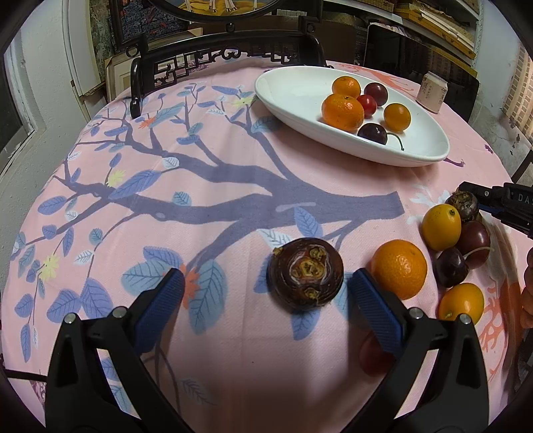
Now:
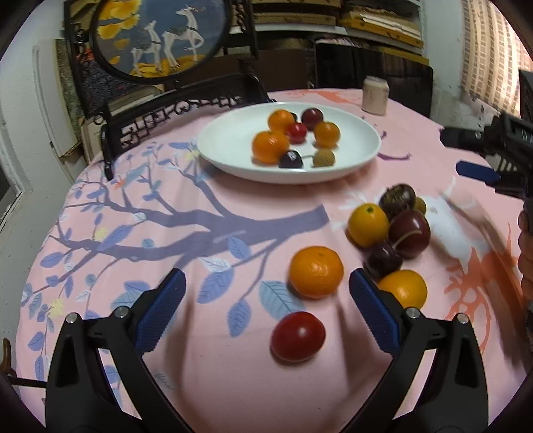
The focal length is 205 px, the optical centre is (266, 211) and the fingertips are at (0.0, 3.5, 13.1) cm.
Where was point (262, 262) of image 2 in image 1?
[336, 247]
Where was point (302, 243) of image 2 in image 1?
[377, 231]
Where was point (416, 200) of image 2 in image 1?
[477, 212]
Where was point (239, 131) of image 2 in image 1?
[299, 88]
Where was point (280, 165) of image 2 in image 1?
[360, 134]
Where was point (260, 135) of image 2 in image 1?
[334, 95]
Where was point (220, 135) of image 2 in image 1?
[279, 86]
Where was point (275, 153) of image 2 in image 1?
[350, 120]
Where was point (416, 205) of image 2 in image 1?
[477, 217]
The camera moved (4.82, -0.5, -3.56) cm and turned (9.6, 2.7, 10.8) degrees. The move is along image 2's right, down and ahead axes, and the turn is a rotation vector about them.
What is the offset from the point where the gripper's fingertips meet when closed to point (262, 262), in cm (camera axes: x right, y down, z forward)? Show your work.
In image 1: (336, 247)
Lens distortion: small
With the camera's turn undone = (336, 247) rotated by (-9.6, -2.7, -10.8) degrees = (337, 269)
Disparity in x = 337 - 262 = 75 px
Pixels from centre = 337 - 266 = 71 px
Depth = (focal length * move right - pixels from centre * move ahead) / disparity = (205 * 4.82 - 71 * (-3.56)) / 75 = (988.1 - (-252.76)) / 75 = 1240.86 / 75 = 16.5 cm
Right of the camera = (x - centre x) * depth / focal length = (262 - 266) * 16.5 / 205 = -0.3 cm
Down from the camera = (y - centre y) * depth / focal length = (262 - 211) * 16.5 / 205 = 4.1 cm
From the fingertips = (right, down, depth) - fingertips = (-0.3, 4.1, 16.5) - (0.0, 3.5, 13.1) = (-0.3, 0.6, 3.4) cm
Between the fingers? no
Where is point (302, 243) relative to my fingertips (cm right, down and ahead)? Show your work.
In image 1: (377, 231)
Lens distortion: too large to triangulate
Depth ≈ 16.9 cm
Right of the camera = (x - centre x) * depth / focal length = (302 - 266) * 16.9 / 205 = 3.0 cm
Down from the camera = (y - centre y) * depth / focal length = (243 - 211) * 16.9 / 205 = 2.6 cm
From the fingertips = (right, down, depth) - fingertips = (3.0, 2.6, 16.9) - (0.0, 3.5, 13.1) = (3.0, -0.9, 3.8) cm
Between the fingers? no
